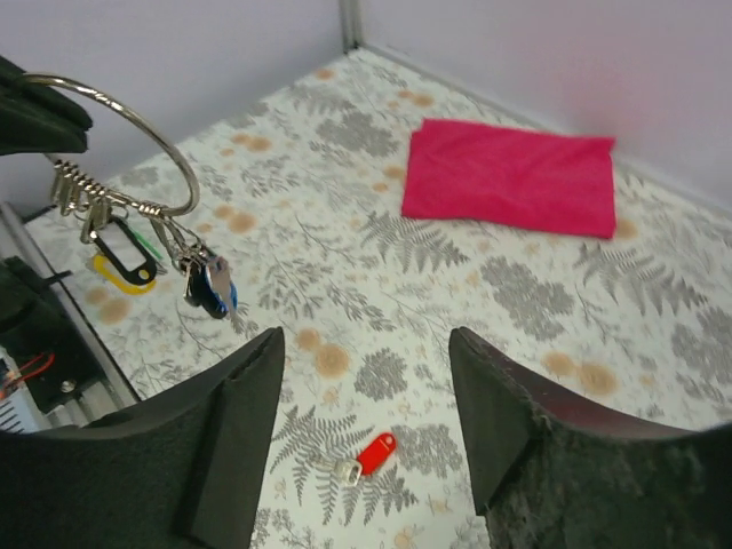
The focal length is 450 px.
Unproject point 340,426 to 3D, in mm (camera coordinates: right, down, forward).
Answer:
(-31, 151, 463)

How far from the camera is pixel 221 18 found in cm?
76.9

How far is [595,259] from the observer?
22.64 inches

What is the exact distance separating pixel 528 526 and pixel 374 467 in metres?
0.381

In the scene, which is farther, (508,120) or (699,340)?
(508,120)

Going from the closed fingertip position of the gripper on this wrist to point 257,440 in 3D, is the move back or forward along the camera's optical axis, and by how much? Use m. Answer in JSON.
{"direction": "back", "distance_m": 0.039}

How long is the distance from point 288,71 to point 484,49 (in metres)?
0.400

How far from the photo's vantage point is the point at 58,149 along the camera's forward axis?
0.199 meters

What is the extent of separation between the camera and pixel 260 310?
1.814 ft

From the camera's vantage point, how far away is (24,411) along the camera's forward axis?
1.603 feet

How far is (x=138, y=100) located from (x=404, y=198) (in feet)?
1.614

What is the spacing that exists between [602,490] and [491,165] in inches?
25.82

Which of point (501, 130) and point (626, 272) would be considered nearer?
point (626, 272)

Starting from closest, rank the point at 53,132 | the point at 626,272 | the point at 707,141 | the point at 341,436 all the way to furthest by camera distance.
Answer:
the point at 53,132
the point at 341,436
the point at 626,272
the point at 707,141

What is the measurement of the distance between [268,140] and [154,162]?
0.625ft

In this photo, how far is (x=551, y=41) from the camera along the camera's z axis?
0.671 metres

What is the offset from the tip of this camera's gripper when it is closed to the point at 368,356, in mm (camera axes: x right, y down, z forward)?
(-1, 68, 359)

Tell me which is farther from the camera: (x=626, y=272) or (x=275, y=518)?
(x=626, y=272)

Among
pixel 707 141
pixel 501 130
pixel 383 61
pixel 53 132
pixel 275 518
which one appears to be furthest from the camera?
pixel 383 61

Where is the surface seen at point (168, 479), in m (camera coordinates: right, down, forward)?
(-0.029, 0.028, 0.063)

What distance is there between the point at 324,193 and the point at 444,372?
330 mm

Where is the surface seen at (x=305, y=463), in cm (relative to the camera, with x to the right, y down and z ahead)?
(-6.3, 18.2, 44.2)

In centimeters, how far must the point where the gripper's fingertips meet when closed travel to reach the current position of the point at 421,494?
33.1

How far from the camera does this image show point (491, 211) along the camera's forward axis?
0.611 m

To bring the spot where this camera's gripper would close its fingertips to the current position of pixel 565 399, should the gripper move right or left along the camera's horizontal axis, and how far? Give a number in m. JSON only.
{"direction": "right", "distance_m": 0.038}

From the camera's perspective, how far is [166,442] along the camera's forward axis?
63 mm

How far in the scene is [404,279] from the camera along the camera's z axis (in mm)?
571
